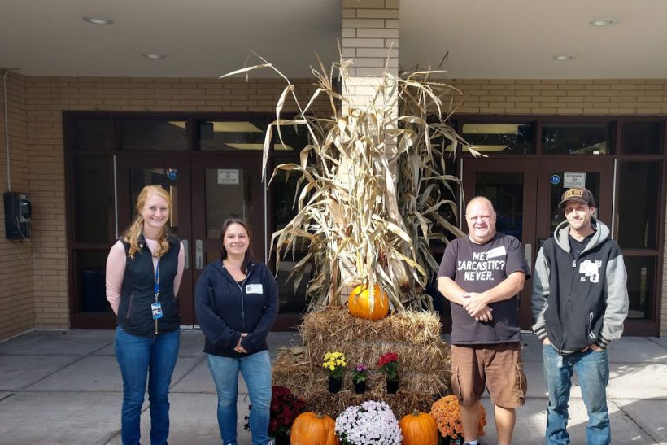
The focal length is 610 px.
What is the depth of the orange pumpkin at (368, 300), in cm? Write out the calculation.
Edges: (346, 303), (389, 303)
True size ~ 30.6 cm
Apparent size = 389 - 346 = 43 px
Distance from the camera = focal length * true size / apparent size = 610 * 30.6 / 43 = 434.1 cm
